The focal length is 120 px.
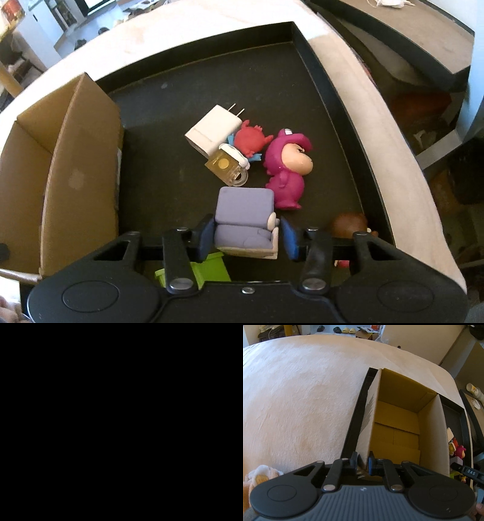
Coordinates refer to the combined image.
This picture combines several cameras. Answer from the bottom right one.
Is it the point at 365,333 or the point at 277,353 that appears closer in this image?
the point at 277,353

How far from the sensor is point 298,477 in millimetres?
62

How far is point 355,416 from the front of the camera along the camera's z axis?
0.860 ft

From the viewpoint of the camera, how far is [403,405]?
0.897ft

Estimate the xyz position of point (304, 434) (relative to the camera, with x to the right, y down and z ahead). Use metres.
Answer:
(-0.128, 0.025, 0.226)

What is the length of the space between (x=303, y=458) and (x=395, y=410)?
0.234 metres

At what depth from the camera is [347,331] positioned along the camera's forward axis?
4.502 ft

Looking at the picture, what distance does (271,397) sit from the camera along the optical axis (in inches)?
9.89

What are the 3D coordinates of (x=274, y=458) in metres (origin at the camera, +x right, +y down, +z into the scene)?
(-0.197, 0.075, 0.189)

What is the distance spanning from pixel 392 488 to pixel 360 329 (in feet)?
5.205

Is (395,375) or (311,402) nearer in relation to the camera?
(395,375)

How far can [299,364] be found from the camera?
1.084ft

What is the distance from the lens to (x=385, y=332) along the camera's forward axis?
1.071 m

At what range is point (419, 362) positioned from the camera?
18.11 inches

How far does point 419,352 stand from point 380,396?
4.894 ft

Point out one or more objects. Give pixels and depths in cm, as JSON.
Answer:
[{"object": "cardboard box", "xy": [403, 419], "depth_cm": 26.6}]

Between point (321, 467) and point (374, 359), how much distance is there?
43.2 cm

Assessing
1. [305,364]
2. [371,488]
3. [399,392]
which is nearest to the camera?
[371,488]
